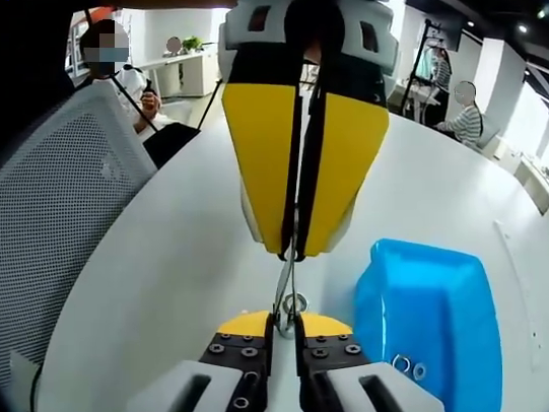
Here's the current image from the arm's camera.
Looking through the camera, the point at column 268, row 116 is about 5.4 cm away.
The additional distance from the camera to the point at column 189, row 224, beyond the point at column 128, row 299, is 6.4 cm.
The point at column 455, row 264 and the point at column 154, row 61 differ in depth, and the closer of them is the point at column 455, row 264.
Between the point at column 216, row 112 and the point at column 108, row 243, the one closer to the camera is the point at column 108, row 243.
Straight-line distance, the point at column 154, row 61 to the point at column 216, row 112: 156.8 cm.
